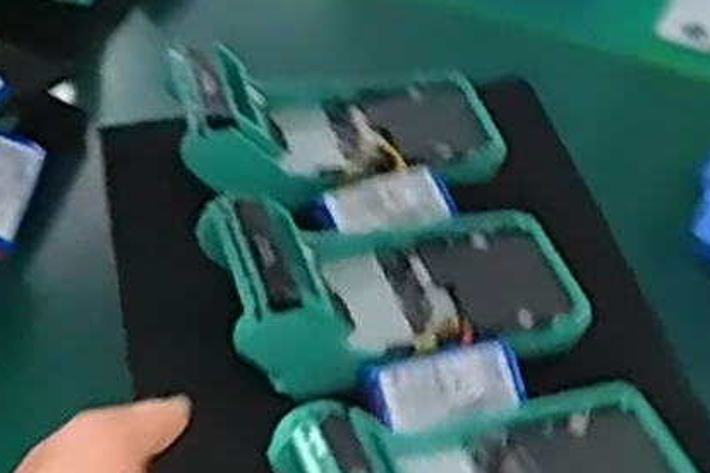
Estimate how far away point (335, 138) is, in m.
0.583
